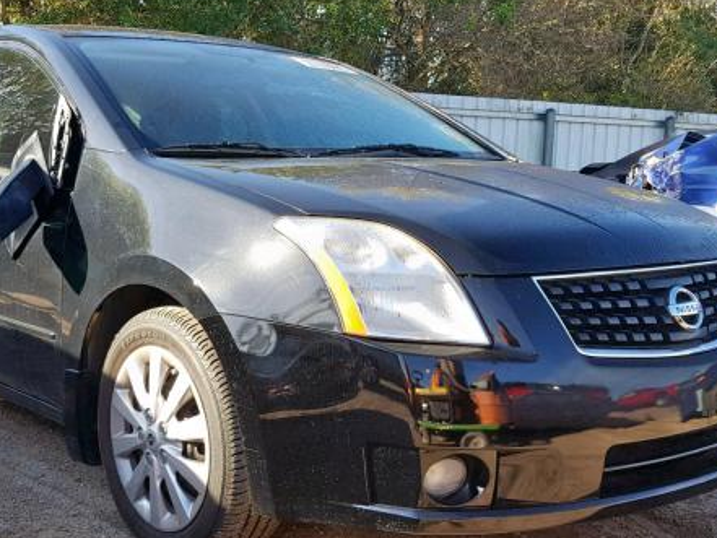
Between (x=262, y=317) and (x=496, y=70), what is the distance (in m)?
16.9

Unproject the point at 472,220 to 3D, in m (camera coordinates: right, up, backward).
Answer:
(0.29, 0.12, -2.66)

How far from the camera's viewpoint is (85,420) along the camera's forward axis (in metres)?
3.19

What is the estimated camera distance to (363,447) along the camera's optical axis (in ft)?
8.06

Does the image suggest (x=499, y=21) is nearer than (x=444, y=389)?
No

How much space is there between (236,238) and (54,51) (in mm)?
1316

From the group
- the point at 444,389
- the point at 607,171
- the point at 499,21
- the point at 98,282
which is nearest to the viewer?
the point at 444,389

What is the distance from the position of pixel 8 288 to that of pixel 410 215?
1563mm

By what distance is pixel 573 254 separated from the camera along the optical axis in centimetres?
261

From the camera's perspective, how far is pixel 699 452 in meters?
2.74

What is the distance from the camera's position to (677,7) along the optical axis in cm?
2122

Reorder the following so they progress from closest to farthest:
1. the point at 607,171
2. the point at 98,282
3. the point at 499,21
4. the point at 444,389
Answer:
the point at 444,389 < the point at 98,282 < the point at 607,171 < the point at 499,21

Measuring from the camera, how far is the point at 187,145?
3.24 m

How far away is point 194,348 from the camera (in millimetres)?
2745

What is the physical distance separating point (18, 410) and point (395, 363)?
8.57 ft

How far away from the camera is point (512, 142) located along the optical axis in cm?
1436

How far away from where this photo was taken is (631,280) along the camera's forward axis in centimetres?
264

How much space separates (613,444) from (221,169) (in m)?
1.31

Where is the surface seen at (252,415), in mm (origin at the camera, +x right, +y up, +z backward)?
(-268, -371, -2611)

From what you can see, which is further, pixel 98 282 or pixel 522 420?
pixel 98 282

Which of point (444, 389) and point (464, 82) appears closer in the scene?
point (444, 389)

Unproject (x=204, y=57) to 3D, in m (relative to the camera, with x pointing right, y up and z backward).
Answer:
(-0.57, 0.78, -3.83)

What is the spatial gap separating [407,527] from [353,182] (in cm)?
97
